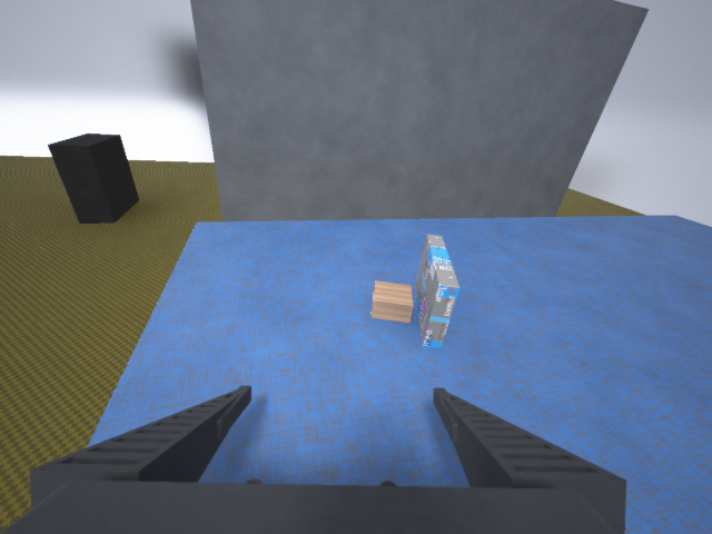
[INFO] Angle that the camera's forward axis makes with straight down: 60 deg
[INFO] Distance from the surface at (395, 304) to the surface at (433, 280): 4.1 cm
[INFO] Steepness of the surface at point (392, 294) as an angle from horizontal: 0 deg
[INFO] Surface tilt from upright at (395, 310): 0 deg
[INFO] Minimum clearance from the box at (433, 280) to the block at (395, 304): 0.9 cm
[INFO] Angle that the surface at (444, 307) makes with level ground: 90 deg
